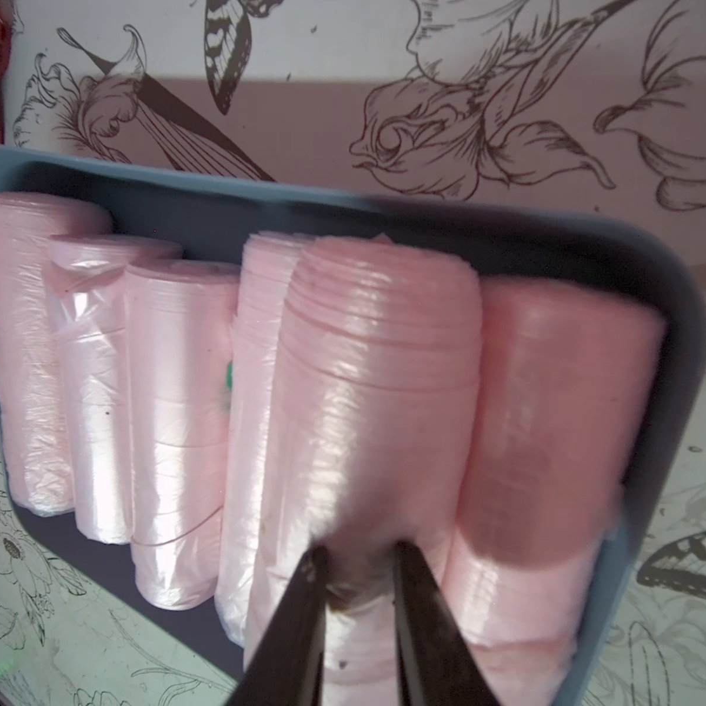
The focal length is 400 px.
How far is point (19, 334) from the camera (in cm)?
17.1
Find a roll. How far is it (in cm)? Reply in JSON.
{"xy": [19, 219], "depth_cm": 15.9}
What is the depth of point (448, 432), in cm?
9.2
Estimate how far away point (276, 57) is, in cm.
15.0
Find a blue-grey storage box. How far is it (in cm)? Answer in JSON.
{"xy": [203, 212], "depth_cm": 17.4}
